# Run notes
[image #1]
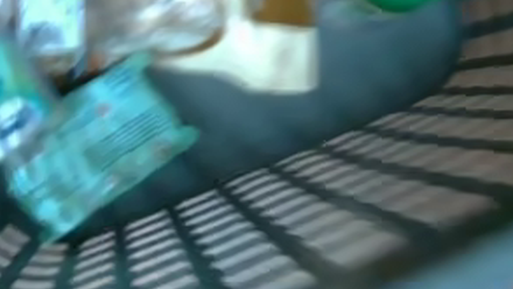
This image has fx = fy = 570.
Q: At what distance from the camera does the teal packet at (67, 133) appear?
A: ~36.0 centimeters
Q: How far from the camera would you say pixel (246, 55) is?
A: ~39.2 centimeters
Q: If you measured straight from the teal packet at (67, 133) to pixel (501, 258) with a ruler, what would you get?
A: ~27.2 centimeters
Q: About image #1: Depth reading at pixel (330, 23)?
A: ~41.1 centimeters
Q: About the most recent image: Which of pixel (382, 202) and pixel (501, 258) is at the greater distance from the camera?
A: pixel (382, 202)
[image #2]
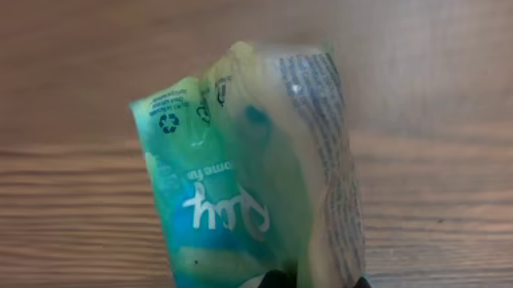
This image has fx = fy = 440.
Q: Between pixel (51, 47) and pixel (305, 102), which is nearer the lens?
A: pixel (305, 102)
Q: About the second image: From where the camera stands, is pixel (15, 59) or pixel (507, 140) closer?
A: pixel (507, 140)
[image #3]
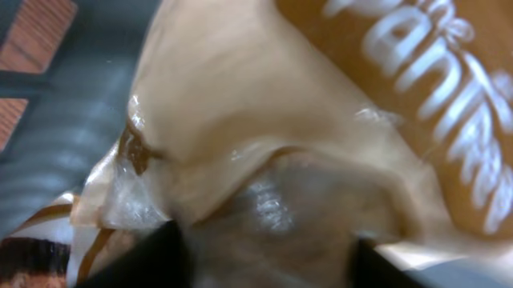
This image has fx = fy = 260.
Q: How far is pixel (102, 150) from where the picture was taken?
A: ~11.0 centimeters
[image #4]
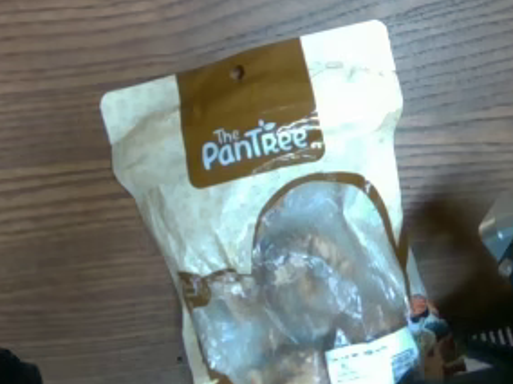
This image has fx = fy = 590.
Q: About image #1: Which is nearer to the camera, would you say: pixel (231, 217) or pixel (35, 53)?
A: pixel (231, 217)
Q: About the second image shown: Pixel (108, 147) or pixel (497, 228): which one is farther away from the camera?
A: pixel (108, 147)
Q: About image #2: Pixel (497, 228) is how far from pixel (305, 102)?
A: ~16.8 centimeters
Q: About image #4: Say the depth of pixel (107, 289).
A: ~33.3 centimeters
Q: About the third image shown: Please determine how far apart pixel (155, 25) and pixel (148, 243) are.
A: ~6.8 centimeters
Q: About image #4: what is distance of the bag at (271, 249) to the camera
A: ~30.1 centimeters
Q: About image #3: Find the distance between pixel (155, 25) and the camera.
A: ~8.5 centimeters
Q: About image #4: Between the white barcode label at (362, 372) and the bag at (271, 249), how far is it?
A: ~7.8 centimeters
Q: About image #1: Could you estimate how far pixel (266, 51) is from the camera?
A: ~39.5 centimeters
